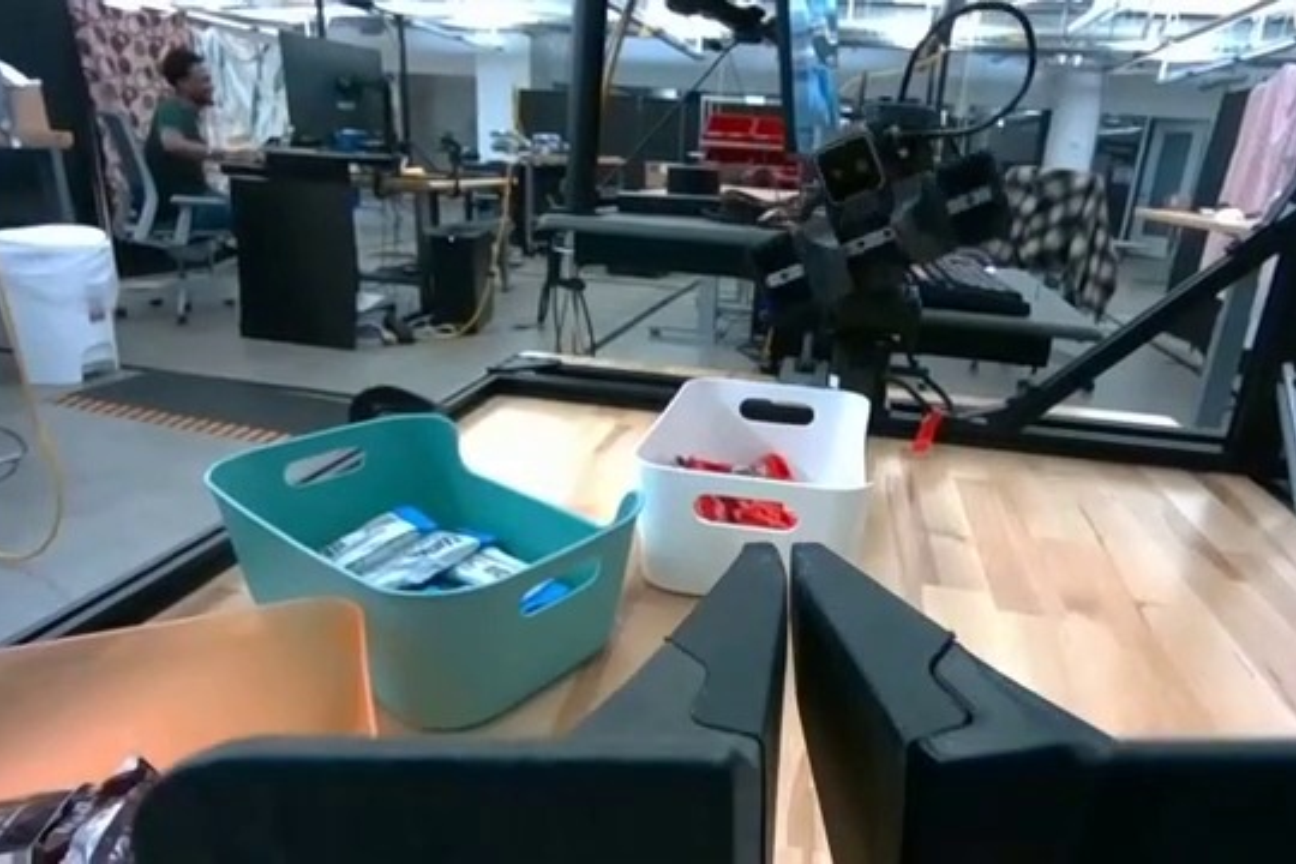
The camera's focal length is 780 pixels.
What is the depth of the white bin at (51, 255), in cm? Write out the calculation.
Actual size ≈ 60.6 cm
Opposite edges: (46, 227), (84, 371)
Size in pixels = sqrt((84 - 46)^2 + (371 - 227)^2) = 149 px
Distance = focal length * actual size / size in pixels = 780 * 60.6 / 149 = 317.2 cm
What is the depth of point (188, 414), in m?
3.079
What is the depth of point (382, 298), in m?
4.435
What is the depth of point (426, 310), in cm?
451.9
